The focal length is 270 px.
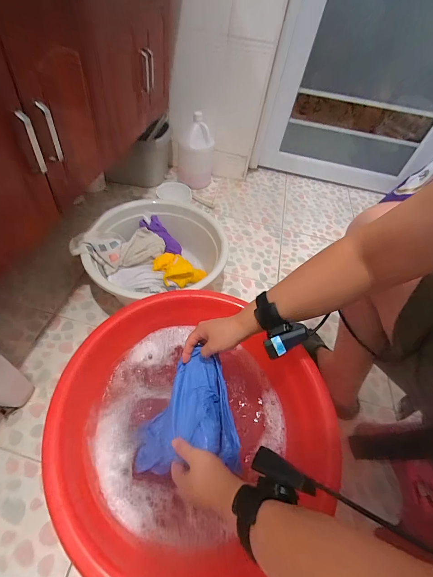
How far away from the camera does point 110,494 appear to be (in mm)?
461

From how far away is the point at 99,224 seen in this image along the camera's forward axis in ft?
2.477

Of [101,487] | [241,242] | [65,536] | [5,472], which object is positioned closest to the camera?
[65,536]

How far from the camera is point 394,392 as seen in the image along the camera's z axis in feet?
2.396

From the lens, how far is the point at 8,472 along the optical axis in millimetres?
522

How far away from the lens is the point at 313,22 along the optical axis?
87.0cm

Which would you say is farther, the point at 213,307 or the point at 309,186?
the point at 309,186

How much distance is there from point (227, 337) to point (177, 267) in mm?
359

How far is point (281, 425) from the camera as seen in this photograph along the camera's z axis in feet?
1.913

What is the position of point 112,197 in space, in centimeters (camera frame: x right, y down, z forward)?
(-41.5, -36.5, 103.4)

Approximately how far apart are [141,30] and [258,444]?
1012mm

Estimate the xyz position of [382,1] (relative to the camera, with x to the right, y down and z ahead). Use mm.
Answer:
(629, -1099, 1006)

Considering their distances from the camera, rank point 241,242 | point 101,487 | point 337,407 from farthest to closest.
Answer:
point 241,242 → point 337,407 → point 101,487

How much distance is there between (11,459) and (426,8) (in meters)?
2.067

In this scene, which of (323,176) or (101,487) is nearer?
(101,487)

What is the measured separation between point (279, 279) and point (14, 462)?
2.583ft

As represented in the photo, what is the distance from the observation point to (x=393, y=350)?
0.487m

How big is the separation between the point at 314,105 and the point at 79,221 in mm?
982

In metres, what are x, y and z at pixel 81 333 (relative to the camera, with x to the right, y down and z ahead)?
(-0.359, 0.115, 0.712)

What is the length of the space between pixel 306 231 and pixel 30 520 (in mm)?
1083

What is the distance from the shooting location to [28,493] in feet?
1.674

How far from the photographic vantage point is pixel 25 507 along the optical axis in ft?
1.640

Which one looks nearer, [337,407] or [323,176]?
[337,407]
